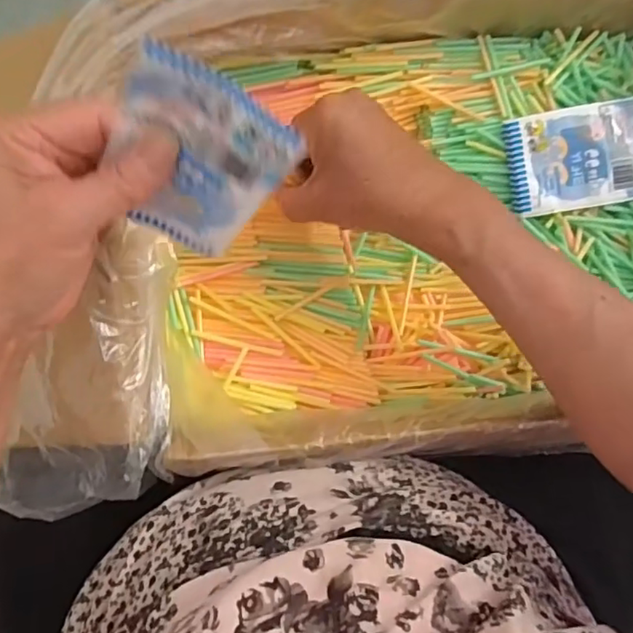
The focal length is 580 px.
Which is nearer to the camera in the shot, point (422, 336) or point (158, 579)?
point (158, 579)

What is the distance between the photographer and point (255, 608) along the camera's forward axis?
0.832ft

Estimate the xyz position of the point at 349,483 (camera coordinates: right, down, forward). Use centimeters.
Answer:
(1.8, 9.3, 32.4)

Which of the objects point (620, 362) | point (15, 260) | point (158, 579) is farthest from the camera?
point (158, 579)

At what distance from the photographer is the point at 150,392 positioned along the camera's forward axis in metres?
0.319

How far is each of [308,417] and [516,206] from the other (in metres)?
0.218

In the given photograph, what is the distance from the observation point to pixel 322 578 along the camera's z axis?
27.1 centimetres

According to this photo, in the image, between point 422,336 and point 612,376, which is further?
point 422,336

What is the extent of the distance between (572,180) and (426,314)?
13.8 centimetres

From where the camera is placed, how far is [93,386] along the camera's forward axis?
0.293 m

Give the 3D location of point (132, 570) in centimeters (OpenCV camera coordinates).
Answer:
(-10.3, 14.2, 32.4)

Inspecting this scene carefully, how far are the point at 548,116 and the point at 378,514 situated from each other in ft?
0.960

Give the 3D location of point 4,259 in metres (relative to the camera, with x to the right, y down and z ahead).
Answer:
(-0.124, -0.023, 0.230)

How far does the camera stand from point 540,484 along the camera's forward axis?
1.501 feet

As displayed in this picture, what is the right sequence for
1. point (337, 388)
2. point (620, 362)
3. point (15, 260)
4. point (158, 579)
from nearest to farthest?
point (15, 260)
point (620, 362)
point (158, 579)
point (337, 388)

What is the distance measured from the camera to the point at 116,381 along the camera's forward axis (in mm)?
297

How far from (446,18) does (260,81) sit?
131mm

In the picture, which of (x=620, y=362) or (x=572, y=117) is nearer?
(x=620, y=362)

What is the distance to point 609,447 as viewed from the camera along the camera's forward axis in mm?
291

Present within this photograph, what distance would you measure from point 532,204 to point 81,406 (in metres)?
0.322

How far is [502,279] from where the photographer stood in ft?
0.977

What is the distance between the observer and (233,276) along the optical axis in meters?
0.405

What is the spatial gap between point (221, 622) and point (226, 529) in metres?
0.067
